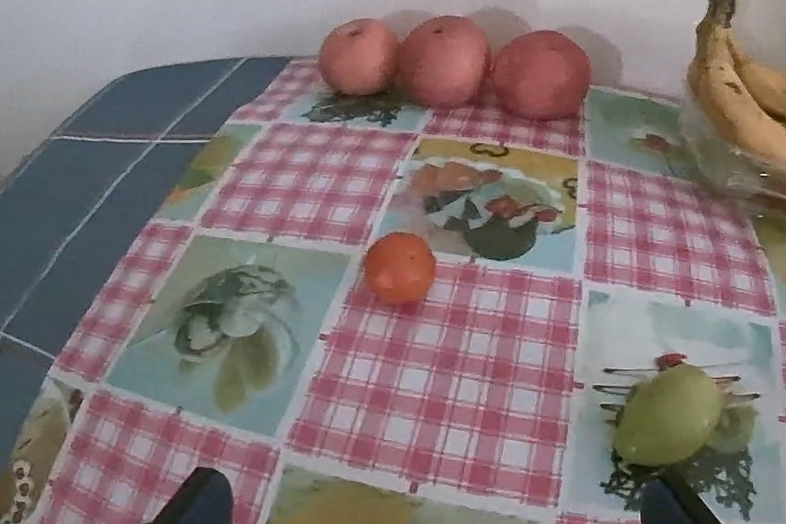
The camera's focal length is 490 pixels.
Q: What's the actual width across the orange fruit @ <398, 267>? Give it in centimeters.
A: 3.7 cm
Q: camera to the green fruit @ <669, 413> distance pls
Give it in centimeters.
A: 18.4 cm
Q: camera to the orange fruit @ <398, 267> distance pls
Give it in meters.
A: 0.238 m
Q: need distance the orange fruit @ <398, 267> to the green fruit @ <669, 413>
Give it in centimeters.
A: 14.2 cm
